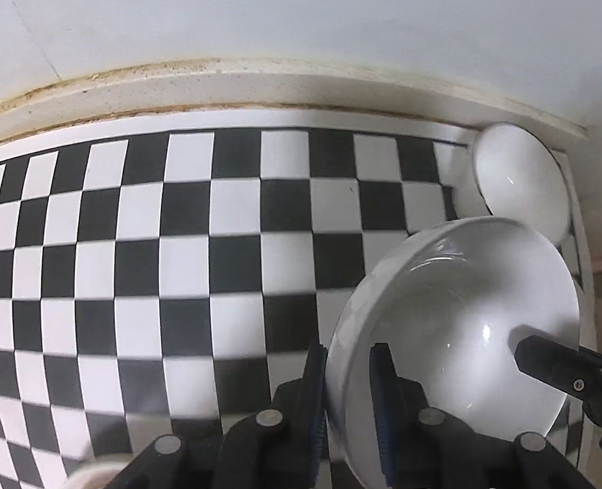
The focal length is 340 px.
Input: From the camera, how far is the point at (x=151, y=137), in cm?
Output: 28.1 cm
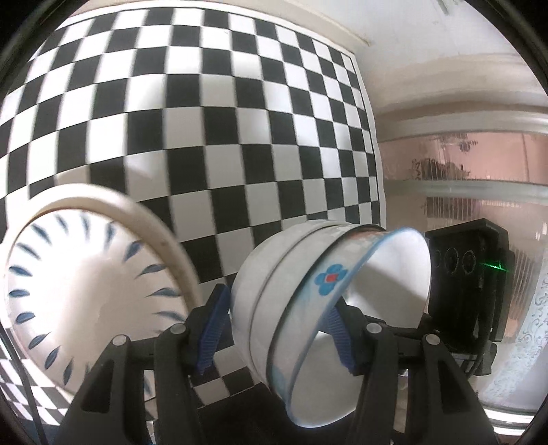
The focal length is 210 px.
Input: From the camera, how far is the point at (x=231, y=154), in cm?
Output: 19.8 cm
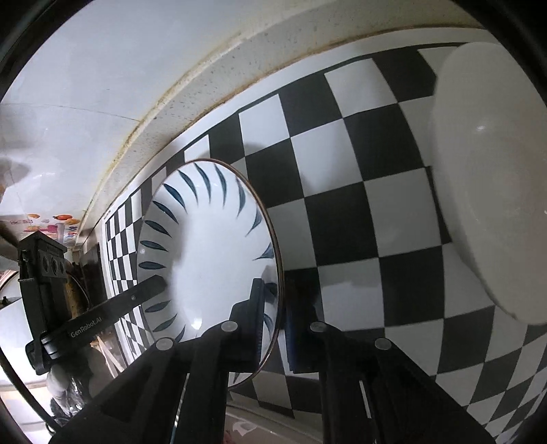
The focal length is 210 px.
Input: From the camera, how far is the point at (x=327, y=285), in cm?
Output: 12.7 cm
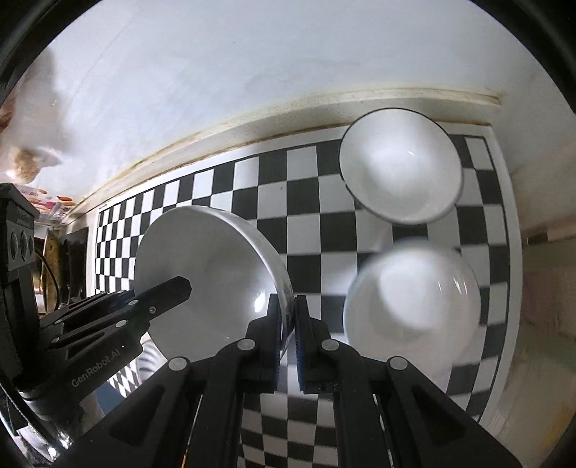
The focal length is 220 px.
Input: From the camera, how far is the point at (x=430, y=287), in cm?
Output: 18.3 cm
